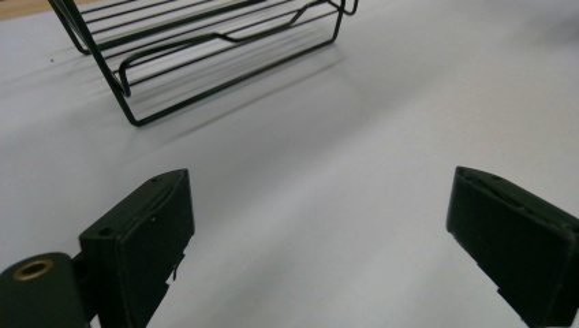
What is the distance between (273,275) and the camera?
0.151 m

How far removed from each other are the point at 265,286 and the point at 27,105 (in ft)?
0.702

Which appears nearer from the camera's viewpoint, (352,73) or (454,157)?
(454,157)

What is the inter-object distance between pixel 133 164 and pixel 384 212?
159 mm

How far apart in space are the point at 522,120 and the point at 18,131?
372mm

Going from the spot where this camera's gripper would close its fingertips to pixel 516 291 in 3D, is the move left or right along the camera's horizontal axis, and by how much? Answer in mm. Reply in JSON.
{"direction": "right", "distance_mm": 44}

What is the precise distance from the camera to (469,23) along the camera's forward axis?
33.4 cm

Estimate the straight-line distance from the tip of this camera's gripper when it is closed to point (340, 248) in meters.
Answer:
0.065

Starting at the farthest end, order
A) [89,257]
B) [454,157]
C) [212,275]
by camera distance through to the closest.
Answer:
[454,157] → [212,275] → [89,257]

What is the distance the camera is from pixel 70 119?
0.677 feet

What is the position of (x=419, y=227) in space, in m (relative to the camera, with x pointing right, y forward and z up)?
(0.076, 0.173, -0.037)

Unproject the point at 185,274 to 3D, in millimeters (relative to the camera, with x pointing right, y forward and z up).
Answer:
(-53, 148, -55)

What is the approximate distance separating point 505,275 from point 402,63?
243 millimetres

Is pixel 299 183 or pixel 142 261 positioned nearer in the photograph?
pixel 142 261

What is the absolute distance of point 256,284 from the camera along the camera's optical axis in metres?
0.148

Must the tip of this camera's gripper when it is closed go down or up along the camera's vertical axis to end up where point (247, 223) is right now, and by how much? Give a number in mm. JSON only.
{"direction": "down", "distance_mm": 26}

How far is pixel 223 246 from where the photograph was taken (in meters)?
0.159

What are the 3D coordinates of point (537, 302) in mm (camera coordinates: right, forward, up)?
(54, 64, -30)

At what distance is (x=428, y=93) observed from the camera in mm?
251

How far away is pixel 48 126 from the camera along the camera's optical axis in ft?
0.660

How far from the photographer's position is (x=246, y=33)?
0.288 metres

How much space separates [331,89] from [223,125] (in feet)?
0.309

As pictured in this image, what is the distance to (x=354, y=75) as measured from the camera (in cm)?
25.9

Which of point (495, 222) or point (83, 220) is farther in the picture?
point (83, 220)

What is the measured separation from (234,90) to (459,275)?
0.642 ft

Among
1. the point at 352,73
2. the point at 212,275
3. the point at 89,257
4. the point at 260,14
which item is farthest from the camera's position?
the point at 260,14

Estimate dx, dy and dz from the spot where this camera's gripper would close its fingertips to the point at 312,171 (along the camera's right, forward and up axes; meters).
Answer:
(0.005, 0.079, 0.003)
